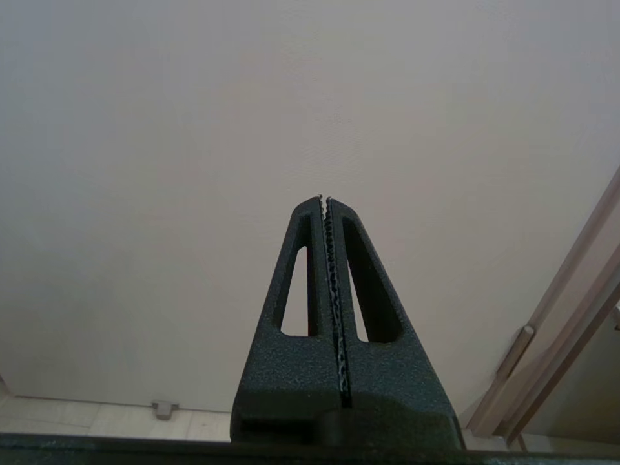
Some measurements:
Depth to point <596, 168>, please.

Approximately 486mm.

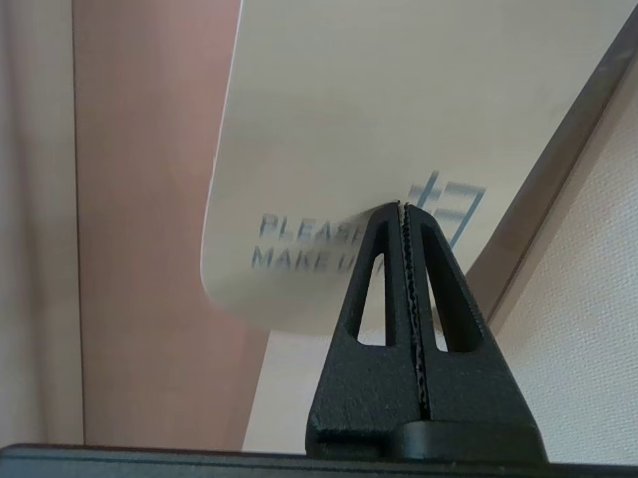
Depth to point <181, 402>, please.

Approximately 456mm.

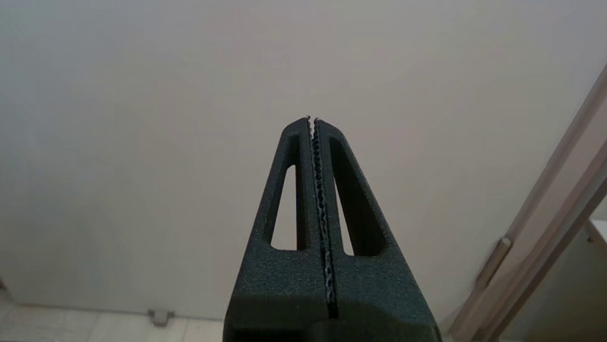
Depth to the doorstop @ <160, 317>, please.

Approximately 817mm.

